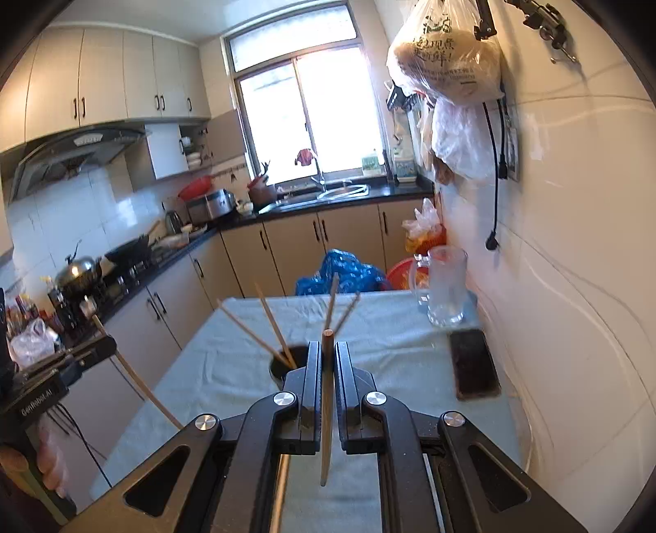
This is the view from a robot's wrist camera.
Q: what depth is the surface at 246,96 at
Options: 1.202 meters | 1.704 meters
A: 1.704 meters
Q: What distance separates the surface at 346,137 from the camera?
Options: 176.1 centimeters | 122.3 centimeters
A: 176.1 centimeters
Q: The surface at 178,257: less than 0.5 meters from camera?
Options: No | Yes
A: No
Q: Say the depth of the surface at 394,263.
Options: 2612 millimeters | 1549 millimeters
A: 1549 millimeters
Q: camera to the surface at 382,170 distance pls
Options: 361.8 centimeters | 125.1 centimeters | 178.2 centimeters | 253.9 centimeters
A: 178.2 centimeters
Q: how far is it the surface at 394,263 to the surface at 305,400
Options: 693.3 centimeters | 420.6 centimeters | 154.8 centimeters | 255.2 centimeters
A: 154.8 centimeters
